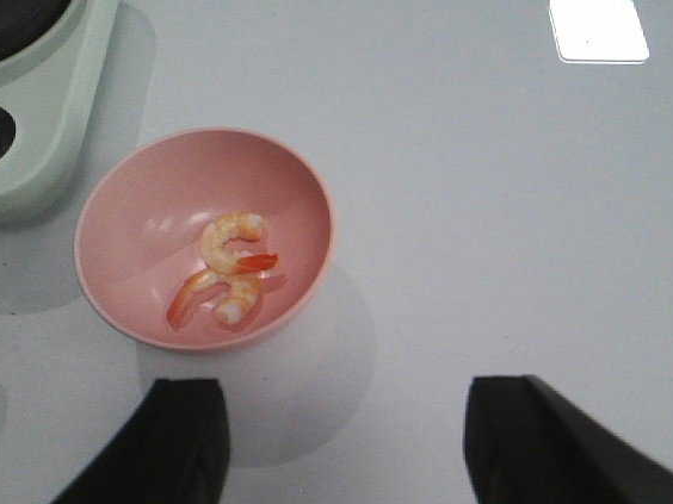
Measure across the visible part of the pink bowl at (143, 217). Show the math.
True size ≈ 13.1 cm
Opposite edges: (75, 240), (332, 240)
Size in the image = 332 − 75 = 257 px
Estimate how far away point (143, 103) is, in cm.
42.6
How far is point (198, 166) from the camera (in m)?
0.347
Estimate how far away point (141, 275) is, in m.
0.338
